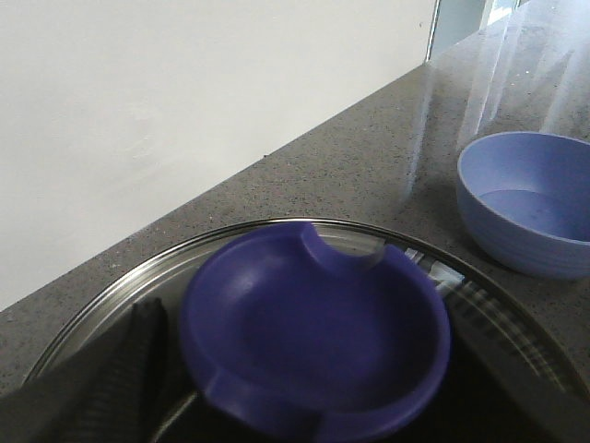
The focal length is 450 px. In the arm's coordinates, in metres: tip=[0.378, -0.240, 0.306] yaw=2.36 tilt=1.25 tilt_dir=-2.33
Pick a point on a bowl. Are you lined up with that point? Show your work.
Bowl: pixel (526, 204)
Spot straight below the gripper: (294, 332)
Offset right in the picture ≈ 0.207 m
Offset up in the picture ≈ 0.250 m
Picture right, in the arm's axes = (cos(yaw), sin(yaw)) = (cos(2.36), sin(2.36)) = (-0.710, 0.704)
Picture up, in the arm's axes = (-sin(yaw), cos(yaw)) = (-0.704, -0.710)
Move = offset right × picture right + offset up × picture up = 0.207 × (-0.710, 0.704) + 0.250 × (-0.704, -0.710) = (-0.323, -0.032) m
Target = tip + move = (0.378, -0.240) + (-0.323, -0.032) = (0.055, -0.272) m
Distance to move = √((-0.323)² + (-0.032)²) = 0.325 m
Lined up (within 0.02 m)? 0.325 ≥ 0.02, so no
